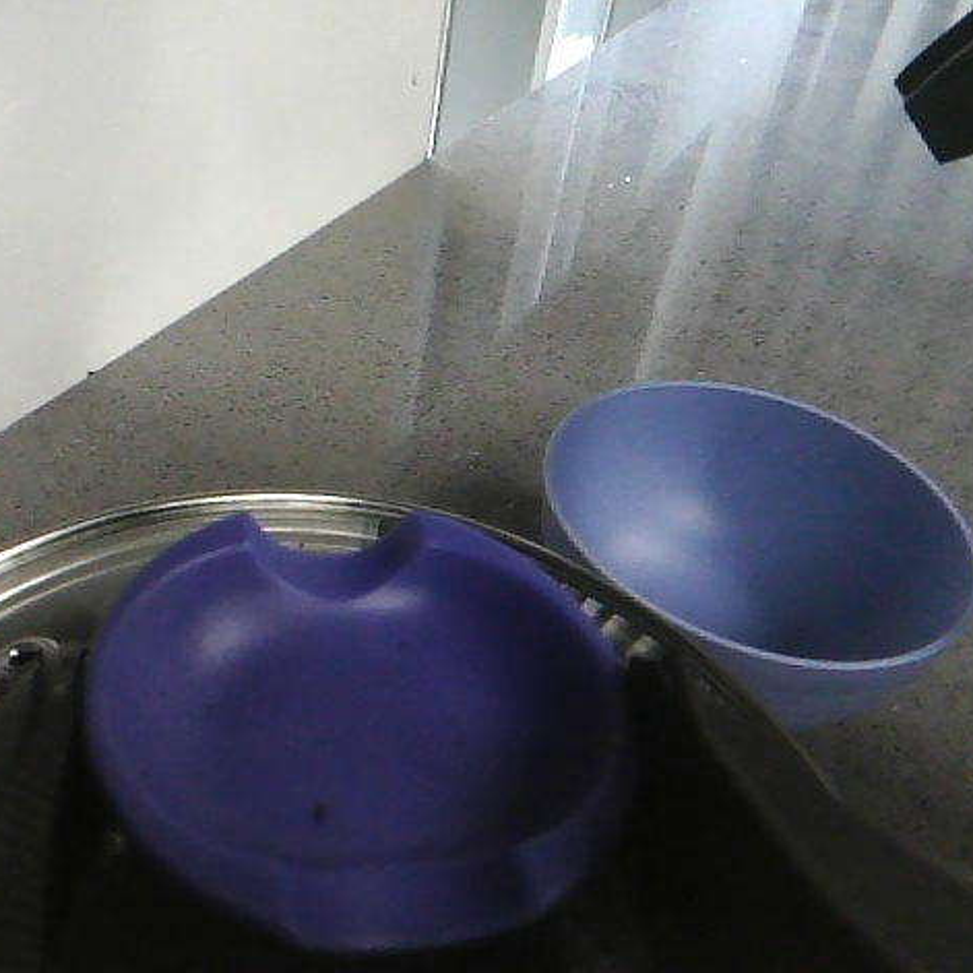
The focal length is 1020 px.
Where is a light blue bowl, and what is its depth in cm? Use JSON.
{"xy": [773, 529], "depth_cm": 42.2}
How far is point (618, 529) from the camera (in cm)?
41.5
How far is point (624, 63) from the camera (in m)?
0.981
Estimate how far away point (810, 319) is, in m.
0.615
